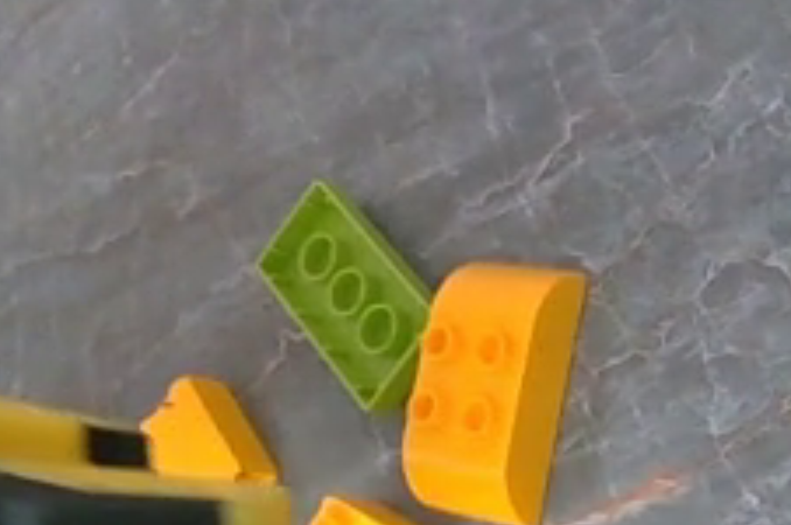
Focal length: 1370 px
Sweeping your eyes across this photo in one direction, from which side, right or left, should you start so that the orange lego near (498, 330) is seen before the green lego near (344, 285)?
right
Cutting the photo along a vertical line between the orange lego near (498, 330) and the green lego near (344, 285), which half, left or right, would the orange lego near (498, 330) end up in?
right
